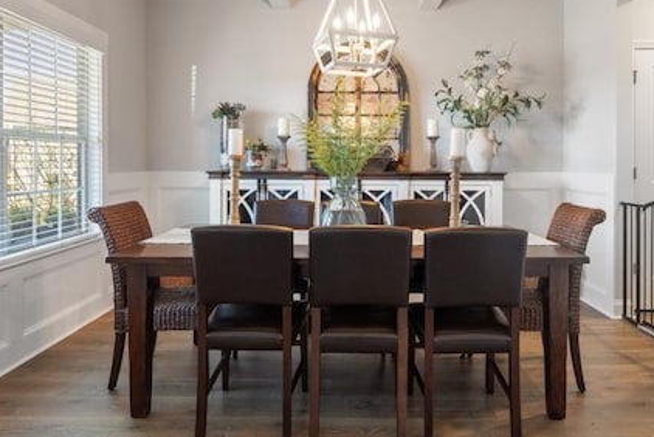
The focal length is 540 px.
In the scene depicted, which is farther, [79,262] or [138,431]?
[79,262]

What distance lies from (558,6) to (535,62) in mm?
539

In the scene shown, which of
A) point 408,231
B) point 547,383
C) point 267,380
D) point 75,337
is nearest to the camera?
point 408,231

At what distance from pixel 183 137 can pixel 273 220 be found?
77.6 inches

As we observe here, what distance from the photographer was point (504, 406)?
2544 mm

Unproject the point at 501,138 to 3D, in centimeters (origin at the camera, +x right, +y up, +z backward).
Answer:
(158, 72, -477)

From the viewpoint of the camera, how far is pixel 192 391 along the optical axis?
9.12 feet

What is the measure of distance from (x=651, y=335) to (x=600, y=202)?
1.03 m

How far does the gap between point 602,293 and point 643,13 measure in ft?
6.95

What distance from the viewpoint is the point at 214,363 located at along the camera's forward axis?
3.28m

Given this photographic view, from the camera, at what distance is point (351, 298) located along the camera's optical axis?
213 centimetres

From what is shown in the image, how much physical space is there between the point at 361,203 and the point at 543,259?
1.17 meters

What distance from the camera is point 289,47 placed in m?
4.77

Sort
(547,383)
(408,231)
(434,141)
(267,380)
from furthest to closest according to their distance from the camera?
(434,141) → (267,380) → (547,383) → (408,231)

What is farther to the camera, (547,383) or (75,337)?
(75,337)

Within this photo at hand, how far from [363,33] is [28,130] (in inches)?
83.6

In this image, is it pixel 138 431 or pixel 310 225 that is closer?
pixel 138 431

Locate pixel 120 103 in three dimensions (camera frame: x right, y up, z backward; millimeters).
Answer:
(-1655, 934, -4391)

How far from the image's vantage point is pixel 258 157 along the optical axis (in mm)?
4671

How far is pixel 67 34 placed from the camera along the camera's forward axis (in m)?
3.53

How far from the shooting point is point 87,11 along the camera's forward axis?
3.83m

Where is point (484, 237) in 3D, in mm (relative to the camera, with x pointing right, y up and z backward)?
(609, -73, -2064)

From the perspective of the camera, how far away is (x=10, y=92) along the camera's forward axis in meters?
3.08
